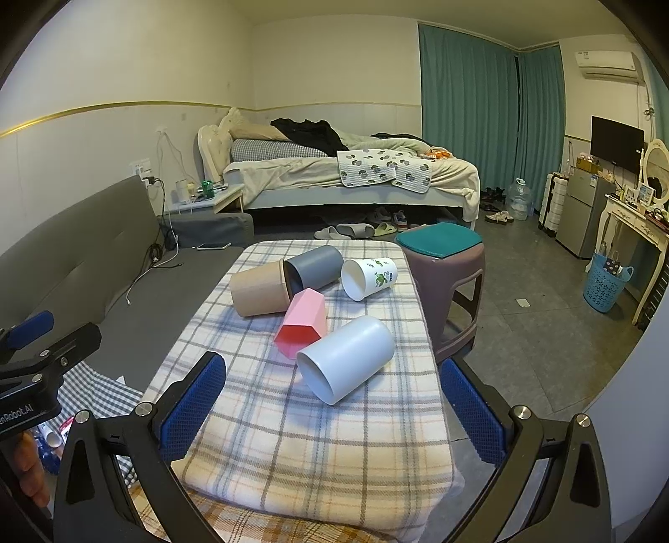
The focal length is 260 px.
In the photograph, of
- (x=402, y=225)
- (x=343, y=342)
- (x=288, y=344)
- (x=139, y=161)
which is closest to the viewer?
(x=343, y=342)

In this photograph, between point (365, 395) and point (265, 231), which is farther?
point (265, 231)

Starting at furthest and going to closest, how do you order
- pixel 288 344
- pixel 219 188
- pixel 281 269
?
1. pixel 219 188
2. pixel 281 269
3. pixel 288 344

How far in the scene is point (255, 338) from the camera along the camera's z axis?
369mm

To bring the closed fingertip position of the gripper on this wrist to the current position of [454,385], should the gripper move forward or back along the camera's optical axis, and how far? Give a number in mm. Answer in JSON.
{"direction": "back", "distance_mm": 38}

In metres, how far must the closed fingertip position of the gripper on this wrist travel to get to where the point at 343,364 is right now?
0.132

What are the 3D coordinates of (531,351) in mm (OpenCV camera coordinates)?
(885, 318, 876)

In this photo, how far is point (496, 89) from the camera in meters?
2.277

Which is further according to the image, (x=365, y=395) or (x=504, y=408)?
(x=365, y=395)

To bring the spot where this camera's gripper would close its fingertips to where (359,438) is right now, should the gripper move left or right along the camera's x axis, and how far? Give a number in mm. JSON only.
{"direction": "right", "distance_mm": 25}

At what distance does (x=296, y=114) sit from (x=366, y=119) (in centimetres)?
87.7

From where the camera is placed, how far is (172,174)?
133.2 centimetres

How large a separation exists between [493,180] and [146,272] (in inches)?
157.83

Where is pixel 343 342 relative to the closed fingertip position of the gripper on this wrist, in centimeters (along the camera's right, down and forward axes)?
(0.8, 2.9, 14.0)

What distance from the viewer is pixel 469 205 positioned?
1691mm

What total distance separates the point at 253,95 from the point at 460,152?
2.788 m

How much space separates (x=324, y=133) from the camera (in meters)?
1.851

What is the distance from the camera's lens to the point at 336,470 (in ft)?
0.669

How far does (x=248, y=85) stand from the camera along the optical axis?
2.298 meters

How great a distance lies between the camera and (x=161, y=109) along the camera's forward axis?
3.505 feet

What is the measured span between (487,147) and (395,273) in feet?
11.743

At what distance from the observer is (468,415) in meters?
0.077

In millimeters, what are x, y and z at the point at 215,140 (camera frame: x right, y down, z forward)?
(-934, -1101, 1649)

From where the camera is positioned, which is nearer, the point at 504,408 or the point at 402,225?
the point at 504,408

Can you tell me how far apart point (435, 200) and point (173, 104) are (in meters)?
2.007

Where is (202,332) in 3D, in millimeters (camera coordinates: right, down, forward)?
(-216, 84, 377)

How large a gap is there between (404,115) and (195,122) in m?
2.437
